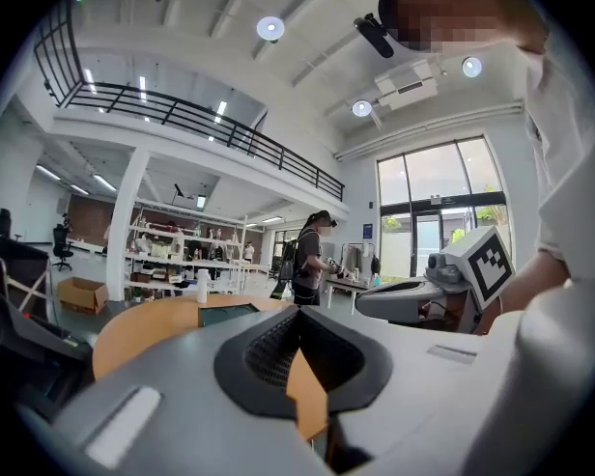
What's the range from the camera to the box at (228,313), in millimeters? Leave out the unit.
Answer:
530
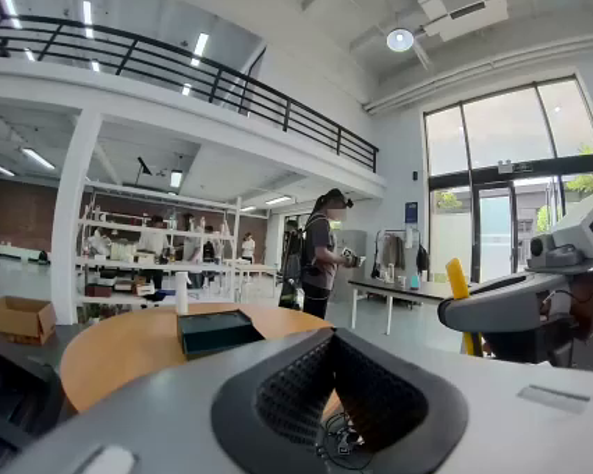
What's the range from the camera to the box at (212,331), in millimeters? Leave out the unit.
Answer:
667
